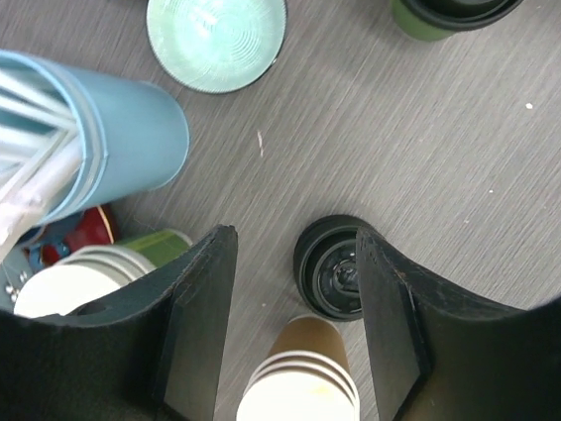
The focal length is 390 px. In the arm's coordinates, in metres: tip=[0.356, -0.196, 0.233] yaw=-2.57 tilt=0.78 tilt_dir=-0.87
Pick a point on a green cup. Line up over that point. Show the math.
Green cup: at (162, 247)
Where the gripper would land: (325, 180)
Error right in the image ≈ -0.133 m
Error up in the image ≈ -0.052 m
Image right, in the arm's axes = (cos(yaw), sin(yaw)) = (cos(-2.57), sin(-2.57)) = (-0.841, -0.541)
Image up, in the arm's axes = (-sin(yaw), cos(yaw)) = (0.541, -0.841)
Move = error right × image right + error up × image up = -0.133 × (-0.841, -0.541) + (-0.052) × (0.541, -0.841) = (0.084, 0.116) m
Goal = tip + move = (0.356, -0.196) + (0.084, 0.116) = (0.440, -0.080) m
Length of the move = √(0.084² + 0.116²) = 0.143 m
Lined up before the move (within 0.02 m)? 0.143 ≥ 0.02, so no
